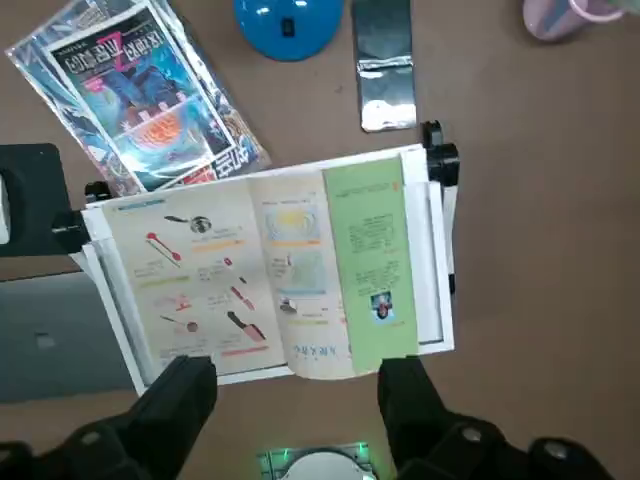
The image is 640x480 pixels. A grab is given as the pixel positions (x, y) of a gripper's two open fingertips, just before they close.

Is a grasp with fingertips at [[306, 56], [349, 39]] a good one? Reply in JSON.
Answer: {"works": false, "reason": "misses"}

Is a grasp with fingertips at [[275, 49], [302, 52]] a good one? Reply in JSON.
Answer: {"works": false, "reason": "misses"}

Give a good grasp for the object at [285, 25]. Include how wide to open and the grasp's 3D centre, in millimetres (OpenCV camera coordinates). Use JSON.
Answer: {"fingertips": [[275, 31], [303, 32]], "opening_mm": 36, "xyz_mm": [-44, -272, 493]}

